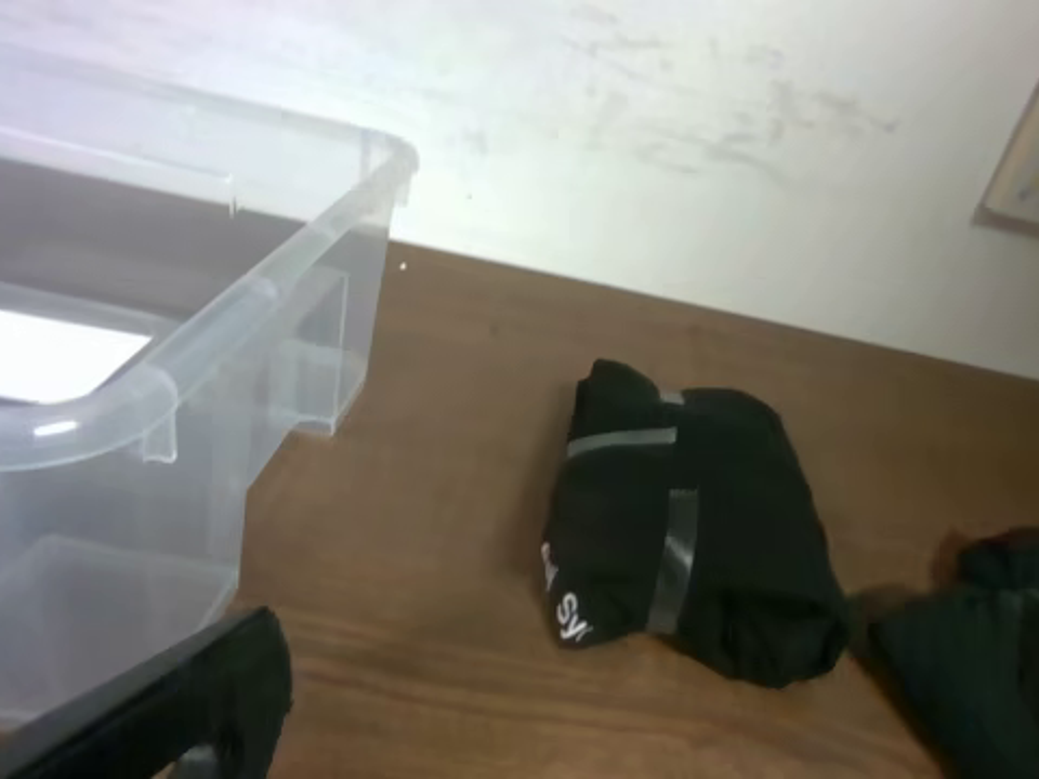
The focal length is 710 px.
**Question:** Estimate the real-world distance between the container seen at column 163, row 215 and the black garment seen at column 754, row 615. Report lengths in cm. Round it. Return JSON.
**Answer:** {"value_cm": 38}

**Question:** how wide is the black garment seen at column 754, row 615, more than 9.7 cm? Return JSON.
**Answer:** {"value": true}

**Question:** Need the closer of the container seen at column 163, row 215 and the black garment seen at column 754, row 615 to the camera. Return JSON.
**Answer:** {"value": "black garment"}

